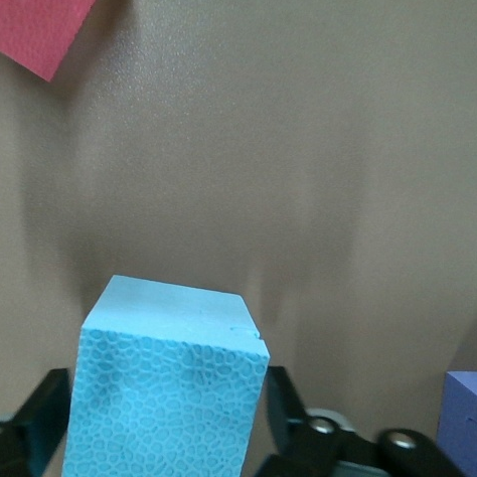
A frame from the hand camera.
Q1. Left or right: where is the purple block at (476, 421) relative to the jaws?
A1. Right.

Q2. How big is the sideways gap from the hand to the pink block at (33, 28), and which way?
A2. 4.3cm left.

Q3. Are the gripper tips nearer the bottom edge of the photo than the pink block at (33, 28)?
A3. Yes.

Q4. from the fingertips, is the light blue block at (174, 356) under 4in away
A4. Yes.

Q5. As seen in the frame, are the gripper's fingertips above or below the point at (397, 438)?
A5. Above.

